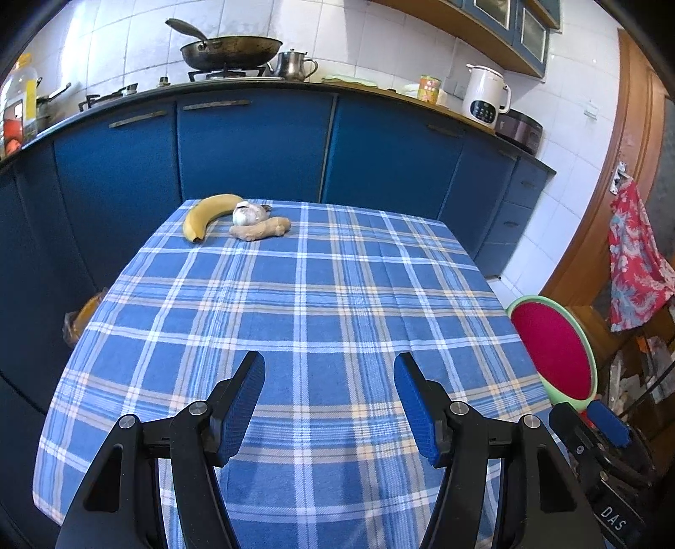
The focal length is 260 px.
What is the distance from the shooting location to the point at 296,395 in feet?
0.67

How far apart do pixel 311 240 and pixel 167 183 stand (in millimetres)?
437

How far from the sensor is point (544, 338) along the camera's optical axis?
40.9 cm

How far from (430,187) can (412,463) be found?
2.720 ft

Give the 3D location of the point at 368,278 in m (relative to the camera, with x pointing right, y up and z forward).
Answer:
(0.048, 0.014, 0.334)

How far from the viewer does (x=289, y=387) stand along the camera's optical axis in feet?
0.68

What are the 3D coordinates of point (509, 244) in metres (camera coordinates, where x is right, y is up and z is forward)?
(1.000, 0.250, 1.203)

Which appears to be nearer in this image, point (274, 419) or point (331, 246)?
point (274, 419)

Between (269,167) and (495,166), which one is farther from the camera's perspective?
(495,166)

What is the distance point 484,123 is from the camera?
76.4 centimetres

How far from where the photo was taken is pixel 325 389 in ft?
0.69

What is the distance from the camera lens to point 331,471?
0.16 meters

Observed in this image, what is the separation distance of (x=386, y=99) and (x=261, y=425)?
0.73 meters

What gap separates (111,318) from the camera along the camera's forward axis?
0.22 metres

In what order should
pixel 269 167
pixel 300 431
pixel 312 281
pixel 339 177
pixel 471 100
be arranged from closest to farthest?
pixel 300 431 → pixel 312 281 → pixel 269 167 → pixel 339 177 → pixel 471 100

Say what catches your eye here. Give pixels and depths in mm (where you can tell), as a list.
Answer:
- wok (230, 50)
- garlic bulb (250, 213): 369 mm
- blue plaid cloth (304, 304): 284 mm
- banana (209, 214): 374 mm
- metal teapot (295, 64)
- white kettle (485, 95): 691 mm

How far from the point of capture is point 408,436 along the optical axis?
0.18 m

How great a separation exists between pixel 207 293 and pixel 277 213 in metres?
0.21
